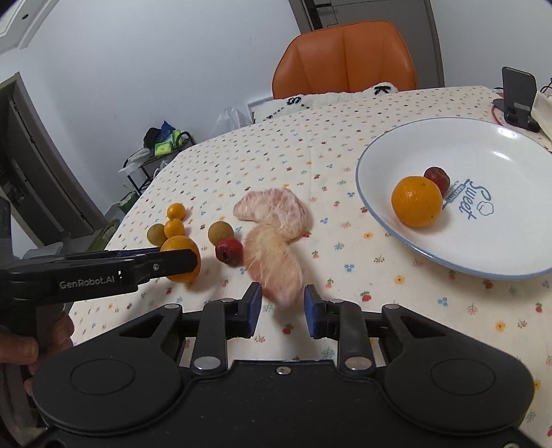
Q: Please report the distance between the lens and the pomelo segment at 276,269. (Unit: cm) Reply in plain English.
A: The camera is 15.6 cm from the pomelo segment at 276,269.
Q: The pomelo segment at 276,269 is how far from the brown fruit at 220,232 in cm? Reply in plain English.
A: The distance is about 10.2 cm.
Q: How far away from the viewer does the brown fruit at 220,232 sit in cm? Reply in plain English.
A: Close to 23.9 cm.
